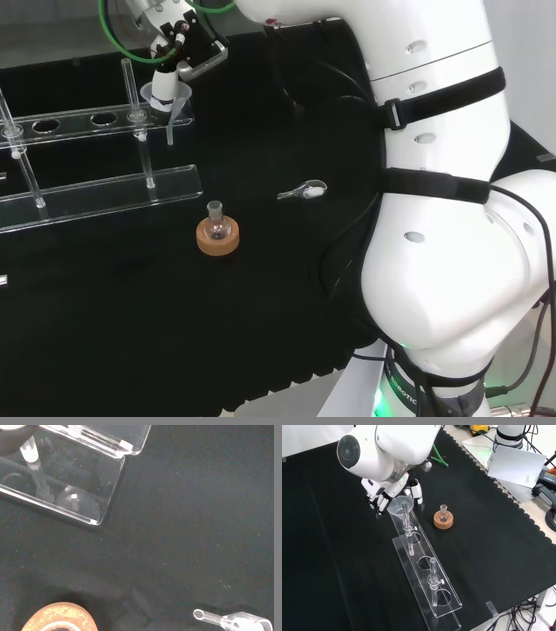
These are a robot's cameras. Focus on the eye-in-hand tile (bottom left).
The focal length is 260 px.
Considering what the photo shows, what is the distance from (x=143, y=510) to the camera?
0.326 metres

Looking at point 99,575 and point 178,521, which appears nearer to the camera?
point 99,575

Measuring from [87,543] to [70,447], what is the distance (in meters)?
0.117

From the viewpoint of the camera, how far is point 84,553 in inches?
11.83

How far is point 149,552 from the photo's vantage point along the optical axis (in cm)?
31.9

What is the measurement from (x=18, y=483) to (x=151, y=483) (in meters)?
0.156

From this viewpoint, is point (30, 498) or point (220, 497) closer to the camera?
point (30, 498)

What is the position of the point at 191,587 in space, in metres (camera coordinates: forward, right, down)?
(0.325, 0.066, 0.073)

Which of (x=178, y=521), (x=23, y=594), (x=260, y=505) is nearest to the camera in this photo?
(x=23, y=594)

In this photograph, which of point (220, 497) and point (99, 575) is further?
point (220, 497)

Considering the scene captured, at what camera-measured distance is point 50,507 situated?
299 millimetres

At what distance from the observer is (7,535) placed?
0.284 meters

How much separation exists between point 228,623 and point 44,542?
0.777 ft

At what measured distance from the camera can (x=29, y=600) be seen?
0.916 ft

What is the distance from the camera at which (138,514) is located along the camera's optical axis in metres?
0.324

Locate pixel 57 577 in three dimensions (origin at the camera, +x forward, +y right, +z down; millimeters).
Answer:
(289, -89, 55)

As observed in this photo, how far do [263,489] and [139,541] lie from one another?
0.198 meters

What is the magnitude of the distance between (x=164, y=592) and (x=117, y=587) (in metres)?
0.057

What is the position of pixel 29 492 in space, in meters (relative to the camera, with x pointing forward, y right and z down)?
(0.296, -0.122, -0.040)

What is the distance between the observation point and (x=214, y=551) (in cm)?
34.1

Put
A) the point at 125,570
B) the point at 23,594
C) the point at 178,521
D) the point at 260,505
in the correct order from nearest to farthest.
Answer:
the point at 23,594 < the point at 125,570 < the point at 178,521 < the point at 260,505

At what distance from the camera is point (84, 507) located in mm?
308

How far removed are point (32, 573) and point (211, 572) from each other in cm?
21.4
